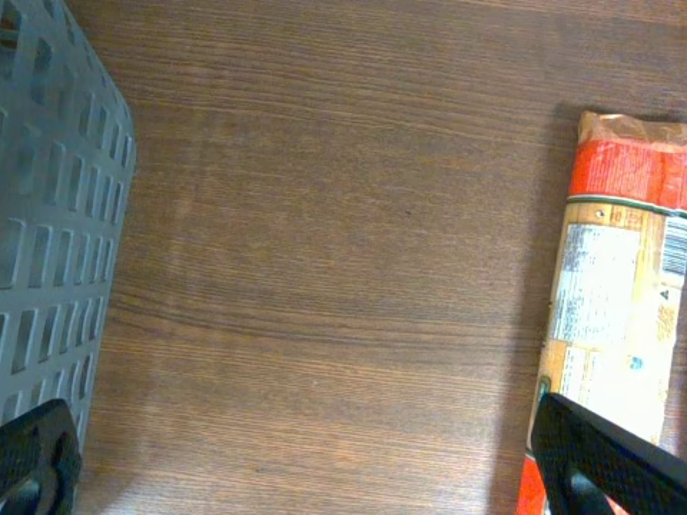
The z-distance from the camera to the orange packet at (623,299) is 321 mm.
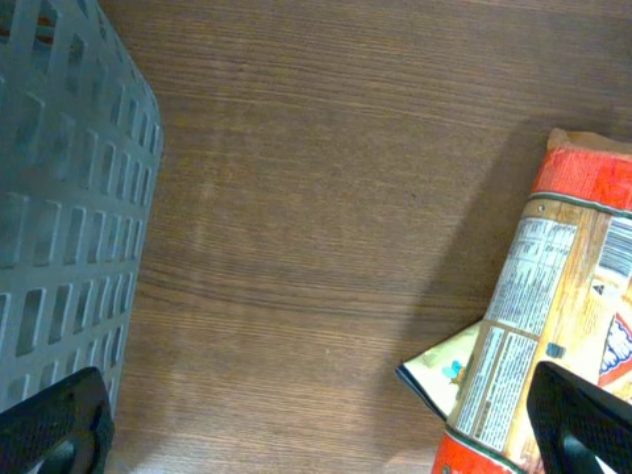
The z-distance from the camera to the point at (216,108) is 350 mm.
